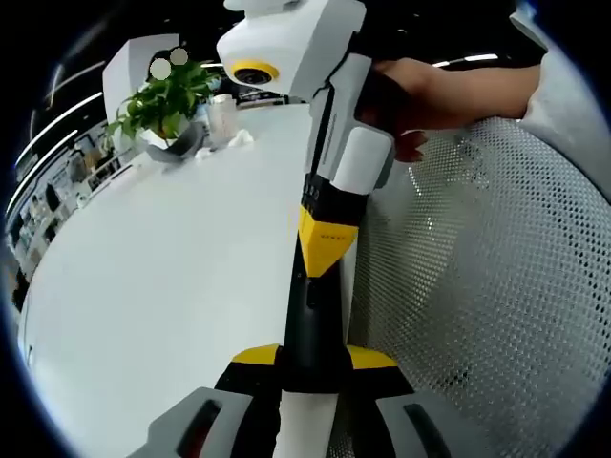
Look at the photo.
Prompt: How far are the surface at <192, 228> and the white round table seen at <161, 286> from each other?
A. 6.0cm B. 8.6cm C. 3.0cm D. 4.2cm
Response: B.

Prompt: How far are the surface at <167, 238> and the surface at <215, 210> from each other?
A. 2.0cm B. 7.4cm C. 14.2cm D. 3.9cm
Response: B.

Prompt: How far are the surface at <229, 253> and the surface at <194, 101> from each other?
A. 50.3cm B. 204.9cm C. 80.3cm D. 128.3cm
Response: A.

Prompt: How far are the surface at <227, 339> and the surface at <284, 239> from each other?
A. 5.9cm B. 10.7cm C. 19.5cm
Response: B.

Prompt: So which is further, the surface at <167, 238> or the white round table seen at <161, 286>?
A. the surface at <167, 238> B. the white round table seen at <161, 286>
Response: A.

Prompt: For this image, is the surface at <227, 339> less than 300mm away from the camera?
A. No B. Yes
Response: B.

